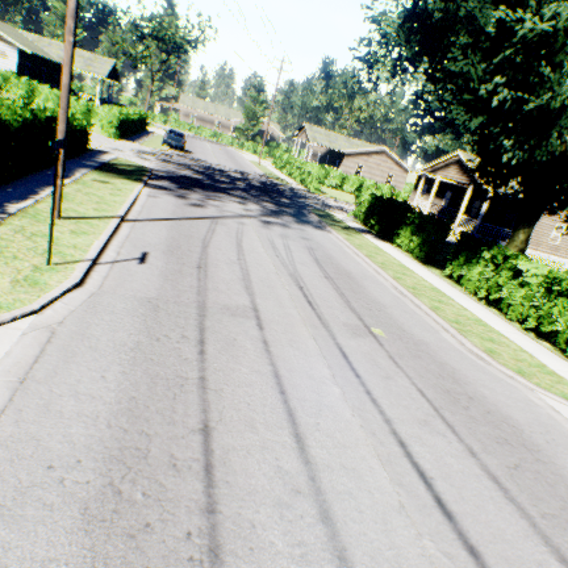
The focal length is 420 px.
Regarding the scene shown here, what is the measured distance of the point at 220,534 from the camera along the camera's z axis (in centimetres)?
378

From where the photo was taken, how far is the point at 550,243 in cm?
3288

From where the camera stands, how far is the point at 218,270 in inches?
429

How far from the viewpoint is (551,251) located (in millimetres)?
33172

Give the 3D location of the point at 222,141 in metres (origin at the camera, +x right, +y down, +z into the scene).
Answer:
(-10.94, -26.17, 79.71)

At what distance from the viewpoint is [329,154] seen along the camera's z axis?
65725mm

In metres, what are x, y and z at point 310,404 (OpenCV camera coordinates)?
(0.42, 1.78, 6.14)

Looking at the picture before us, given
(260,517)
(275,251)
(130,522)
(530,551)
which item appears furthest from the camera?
(275,251)

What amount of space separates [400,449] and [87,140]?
23176 mm

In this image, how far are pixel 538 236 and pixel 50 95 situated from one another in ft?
143

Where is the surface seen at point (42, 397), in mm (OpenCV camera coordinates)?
(-2718, 1300, 4936)

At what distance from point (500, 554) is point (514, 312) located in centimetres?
1088

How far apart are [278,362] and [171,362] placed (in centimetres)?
176

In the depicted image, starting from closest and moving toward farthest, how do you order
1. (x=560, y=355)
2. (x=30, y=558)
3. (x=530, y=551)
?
(x=30, y=558), (x=530, y=551), (x=560, y=355)

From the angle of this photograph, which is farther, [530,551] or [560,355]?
[560,355]

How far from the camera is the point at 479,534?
4.48m

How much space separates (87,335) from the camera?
6.41 m

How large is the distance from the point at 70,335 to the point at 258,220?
1308cm

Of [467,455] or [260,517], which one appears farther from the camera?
[467,455]

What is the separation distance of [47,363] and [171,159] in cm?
2824

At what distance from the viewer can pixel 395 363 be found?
823 cm

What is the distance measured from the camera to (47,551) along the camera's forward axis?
332cm

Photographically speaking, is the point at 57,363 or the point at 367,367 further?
the point at 367,367
